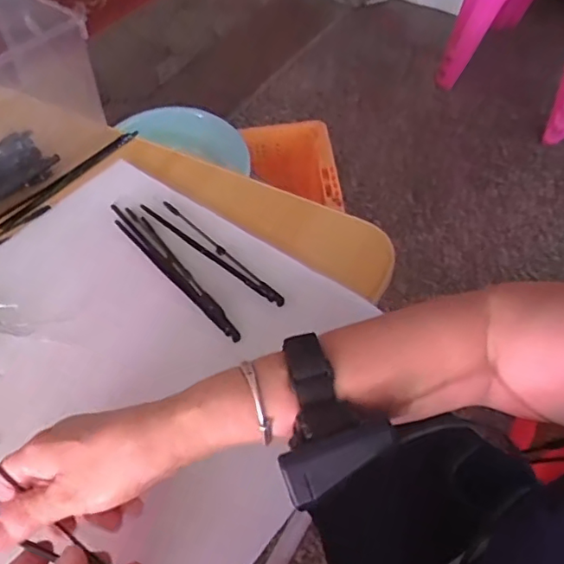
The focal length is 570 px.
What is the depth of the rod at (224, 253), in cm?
52.4
